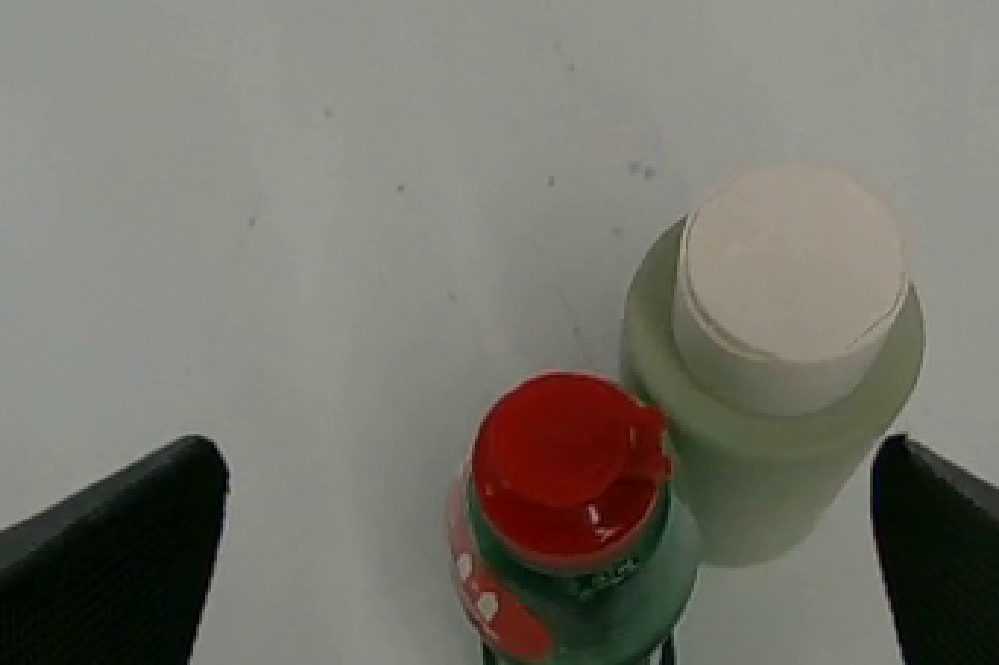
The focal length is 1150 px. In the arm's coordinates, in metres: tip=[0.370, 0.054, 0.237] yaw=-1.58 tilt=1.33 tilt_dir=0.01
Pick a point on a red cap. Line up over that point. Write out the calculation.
Red cap: pixel (566, 449)
Spot straight below the gripper: (558, 504)
Error right in the picture: about 0.002 m
Error up in the picture: about 0.008 m
Picture right, in the arm's axes = (cos(yaw), sin(yaw)) = (cos(-1.58), sin(-1.58)) = (-0.009, -1.000)
Picture up, in the arm's axes = (-sin(yaw), cos(yaw)) = (1.000, -0.009)
Move = error right * picture right + error up * picture up = 0.002 * (-0.009, -1.000) + 0.008 * (1.000, -0.009) = (0.008, -0.002) m
Goal = tip + move = (0.370, 0.054) + (0.008, -0.002) = (0.378, 0.052) m
Distance to move = sqrt(0.008^2 + (-0.002)^2) = 0.008 m
Already lined up (within 0.02 m)? 0.008 < 0.02, so yes
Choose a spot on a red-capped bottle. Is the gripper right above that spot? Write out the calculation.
Red-capped bottle: pixel (575, 546)
Spot straight below the gripper: (558, 504)
Error right in the picture: about 0.003 m
Error up in the picture: about -0.004 m
Picture right, in the arm's axes = (cos(yaw), sin(yaw)) = (cos(-1.58), sin(-1.58)) = (-0.009, -1.000)
Picture up, in the arm's axes = (-sin(yaw), cos(yaw)) = (1.000, -0.009)
Move = error right * picture right + error up * picture up = 0.003 * (-0.009, -1.000) + (-0.004) * (1.000, -0.009) = (-0.004, -0.003) m
Goal = tip + move = (0.370, 0.054) + (-0.004, -0.003) = (0.366, 0.051) m
Distance to move = sqrt((-0.004)^2 + (-0.003)^2) = 0.005 m
Lined up (within 0.02 m)? 0.005 < 0.02, so yes
